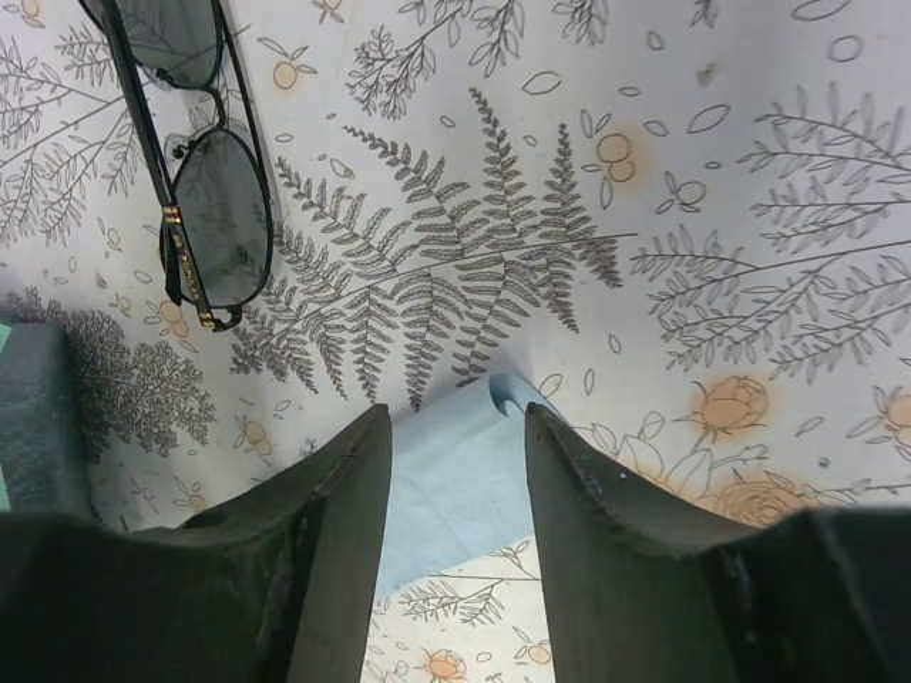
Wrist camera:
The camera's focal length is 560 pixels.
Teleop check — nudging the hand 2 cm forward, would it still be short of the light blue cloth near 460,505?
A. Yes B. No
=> B
